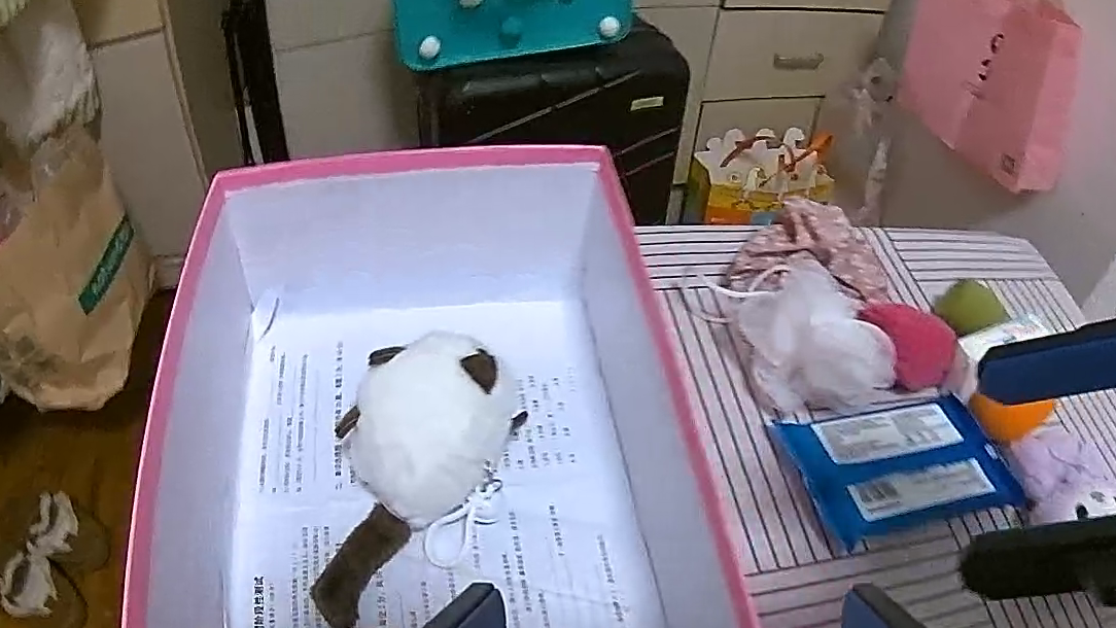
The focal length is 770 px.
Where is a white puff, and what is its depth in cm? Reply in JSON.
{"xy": [804, 347], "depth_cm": 40.6}
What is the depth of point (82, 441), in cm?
104.3
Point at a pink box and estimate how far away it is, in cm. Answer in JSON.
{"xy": [710, 504], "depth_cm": 26.8}
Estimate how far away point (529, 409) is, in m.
0.403
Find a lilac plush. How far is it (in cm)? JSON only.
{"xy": [1065, 468], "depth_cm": 40.1}
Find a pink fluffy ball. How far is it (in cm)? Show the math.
Pixel: (912, 338)
Opposite edges: (894, 303), (941, 388)
Size in pixels = √((941 − 894)² + (388 − 303)²) = 97 px
Physical size ≈ 5.9 cm
Depth = focal length × physical size ÷ size in pixels = 770 × 5.9 ÷ 97 = 46.8 cm
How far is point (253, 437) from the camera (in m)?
0.361
